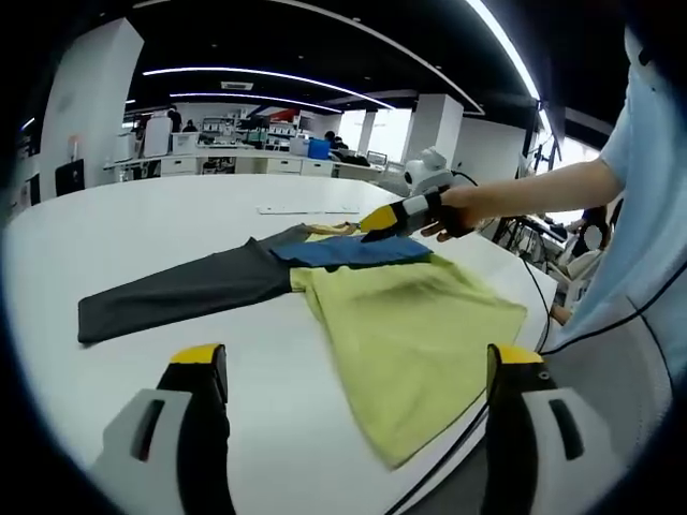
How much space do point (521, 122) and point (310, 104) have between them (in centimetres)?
556.5

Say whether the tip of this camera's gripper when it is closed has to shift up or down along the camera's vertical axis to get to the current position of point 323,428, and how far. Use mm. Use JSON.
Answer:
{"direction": "down", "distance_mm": 83}

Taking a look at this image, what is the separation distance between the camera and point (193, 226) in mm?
374

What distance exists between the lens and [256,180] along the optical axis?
33.21 inches

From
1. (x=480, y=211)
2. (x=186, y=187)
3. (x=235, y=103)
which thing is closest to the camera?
(x=480, y=211)

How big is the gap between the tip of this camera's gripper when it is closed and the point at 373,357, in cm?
10.0

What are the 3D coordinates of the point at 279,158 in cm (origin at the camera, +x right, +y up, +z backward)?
(-80.2, 100.3, -219.1)

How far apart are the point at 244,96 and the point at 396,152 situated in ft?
15.531

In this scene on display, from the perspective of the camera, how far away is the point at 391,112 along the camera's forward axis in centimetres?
530.0

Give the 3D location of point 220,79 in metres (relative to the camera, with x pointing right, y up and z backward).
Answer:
(-3.453, 4.434, -3.774)

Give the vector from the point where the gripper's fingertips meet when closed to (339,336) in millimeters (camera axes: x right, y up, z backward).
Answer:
(-13, -37, -98)

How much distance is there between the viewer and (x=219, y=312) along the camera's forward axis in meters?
0.212

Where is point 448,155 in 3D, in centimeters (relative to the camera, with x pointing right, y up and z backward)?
(195.5, 202.1, -413.8)

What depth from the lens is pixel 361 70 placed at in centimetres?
361.3

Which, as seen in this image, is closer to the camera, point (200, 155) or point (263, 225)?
point (263, 225)

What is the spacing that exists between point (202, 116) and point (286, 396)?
24.237 feet

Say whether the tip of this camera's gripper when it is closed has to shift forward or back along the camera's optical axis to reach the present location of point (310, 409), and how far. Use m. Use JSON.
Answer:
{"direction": "forward", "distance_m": 0.021}

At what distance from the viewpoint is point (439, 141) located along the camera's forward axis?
3.856 m

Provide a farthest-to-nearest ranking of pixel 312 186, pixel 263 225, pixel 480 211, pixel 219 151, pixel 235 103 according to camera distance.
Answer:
pixel 235 103
pixel 219 151
pixel 312 186
pixel 263 225
pixel 480 211

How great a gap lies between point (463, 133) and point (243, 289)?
5.676 m

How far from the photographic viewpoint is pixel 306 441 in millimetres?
118

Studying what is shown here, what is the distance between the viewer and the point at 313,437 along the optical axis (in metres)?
0.123

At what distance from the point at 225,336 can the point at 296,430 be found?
116 millimetres

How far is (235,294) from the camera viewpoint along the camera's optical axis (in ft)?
0.792

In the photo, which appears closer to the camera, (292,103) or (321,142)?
(321,142)

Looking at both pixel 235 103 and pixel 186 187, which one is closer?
pixel 186 187

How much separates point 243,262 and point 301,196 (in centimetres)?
45.9
